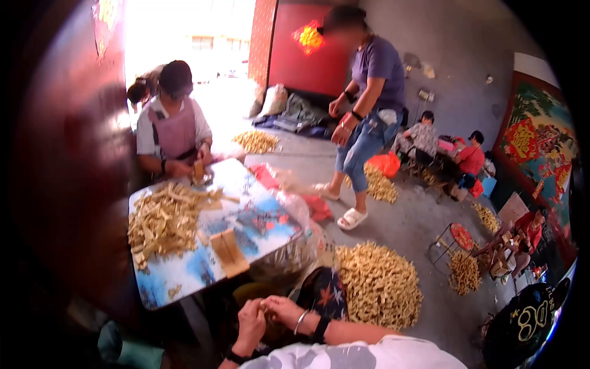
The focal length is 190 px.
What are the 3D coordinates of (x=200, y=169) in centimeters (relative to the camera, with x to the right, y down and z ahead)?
(-40.2, -13.5, 73.2)

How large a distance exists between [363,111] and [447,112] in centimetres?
276.2

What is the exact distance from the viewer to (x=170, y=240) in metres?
0.50

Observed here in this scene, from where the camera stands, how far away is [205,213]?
63.6cm

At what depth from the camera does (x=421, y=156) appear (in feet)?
5.38

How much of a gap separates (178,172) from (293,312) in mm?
740

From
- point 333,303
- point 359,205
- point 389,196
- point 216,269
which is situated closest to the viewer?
point 216,269

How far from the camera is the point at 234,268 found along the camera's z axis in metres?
0.49

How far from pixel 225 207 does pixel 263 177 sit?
0.59 m

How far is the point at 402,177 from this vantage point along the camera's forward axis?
5.951 ft

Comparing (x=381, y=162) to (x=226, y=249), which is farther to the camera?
(x=381, y=162)

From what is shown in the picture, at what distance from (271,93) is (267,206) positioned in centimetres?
224.9

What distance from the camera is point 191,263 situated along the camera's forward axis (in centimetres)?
47.9

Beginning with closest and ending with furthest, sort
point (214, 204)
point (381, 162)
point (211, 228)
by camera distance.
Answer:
point (211, 228), point (214, 204), point (381, 162)

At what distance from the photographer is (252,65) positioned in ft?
7.56

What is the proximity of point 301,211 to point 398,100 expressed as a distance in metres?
0.79

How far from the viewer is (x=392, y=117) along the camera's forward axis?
818 millimetres

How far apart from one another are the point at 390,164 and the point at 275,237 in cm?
162.1

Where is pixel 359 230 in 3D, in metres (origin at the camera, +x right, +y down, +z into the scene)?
(0.474, 0.216, 1.313)

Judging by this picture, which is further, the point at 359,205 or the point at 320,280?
the point at 359,205

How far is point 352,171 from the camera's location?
3.356 feet

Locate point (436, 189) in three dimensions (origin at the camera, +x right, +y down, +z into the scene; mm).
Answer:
(1591, -126, 1679)

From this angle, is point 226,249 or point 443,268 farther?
point 443,268
